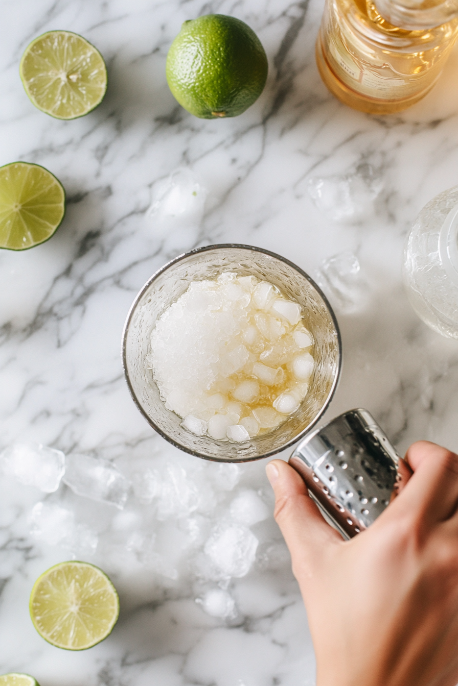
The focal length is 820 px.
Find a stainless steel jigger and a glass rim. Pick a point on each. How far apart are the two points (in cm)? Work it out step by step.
Stainless steel jigger: pixel (349, 470), depth ≈ 35.8 cm
Glass rim: pixel (271, 255), depth ≈ 38.0 cm
Offset in the image plane ≈ 10.2 cm
Depth offset = 38.0 − 35.8 = 2.2 cm
Distance = √(offset in the image plane² + depth offset²) = √(10.2² + 2.2²) = 10.4 cm
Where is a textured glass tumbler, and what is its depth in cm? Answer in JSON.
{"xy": [211, 269], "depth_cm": 41.0}
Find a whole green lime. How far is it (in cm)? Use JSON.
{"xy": [215, 67], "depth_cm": 38.8}
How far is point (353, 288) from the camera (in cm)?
43.0
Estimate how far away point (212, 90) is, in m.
0.391
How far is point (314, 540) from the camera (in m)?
0.356
